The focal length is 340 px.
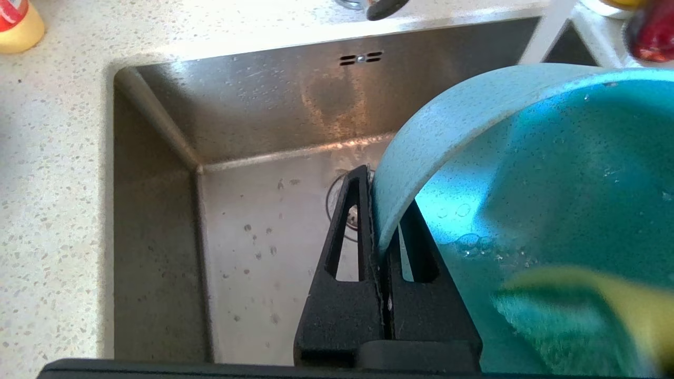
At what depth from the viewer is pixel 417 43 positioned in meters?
0.385

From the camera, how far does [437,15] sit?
0.367m

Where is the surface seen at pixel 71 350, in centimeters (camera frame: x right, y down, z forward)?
(-18.0, 10.6, 23.1)

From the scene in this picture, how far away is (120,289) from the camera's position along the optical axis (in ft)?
0.871

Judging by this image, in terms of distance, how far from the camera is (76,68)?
0.318m

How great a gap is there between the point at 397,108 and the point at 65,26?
1.280ft

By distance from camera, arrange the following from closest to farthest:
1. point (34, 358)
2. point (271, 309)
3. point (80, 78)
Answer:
point (34, 358), point (80, 78), point (271, 309)

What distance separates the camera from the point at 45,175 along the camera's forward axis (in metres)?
0.274

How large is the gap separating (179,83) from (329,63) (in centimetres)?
16.3

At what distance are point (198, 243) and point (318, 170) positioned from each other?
201mm

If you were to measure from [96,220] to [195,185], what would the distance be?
0.787 ft

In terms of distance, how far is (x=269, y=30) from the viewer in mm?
352

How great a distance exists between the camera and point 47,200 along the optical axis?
0.872 feet

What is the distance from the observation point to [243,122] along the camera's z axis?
1.454 feet

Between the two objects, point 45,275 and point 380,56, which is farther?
point 380,56

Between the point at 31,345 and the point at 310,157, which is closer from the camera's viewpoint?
the point at 31,345

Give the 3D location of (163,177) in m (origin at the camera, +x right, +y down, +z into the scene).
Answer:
(-0.201, -0.020, 0.397)
